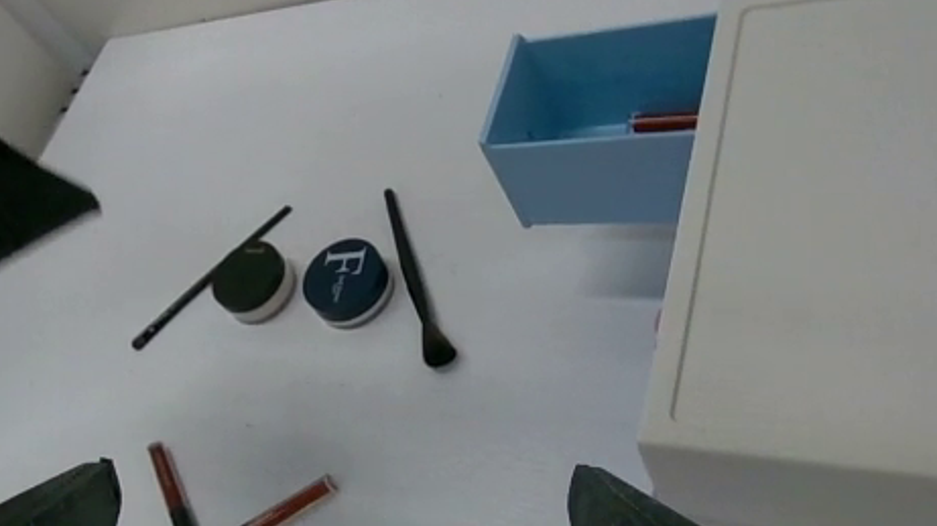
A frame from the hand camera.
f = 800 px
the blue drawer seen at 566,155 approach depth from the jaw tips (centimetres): 25.3
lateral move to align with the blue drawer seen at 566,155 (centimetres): 9.9 right
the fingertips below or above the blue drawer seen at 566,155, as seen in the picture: below
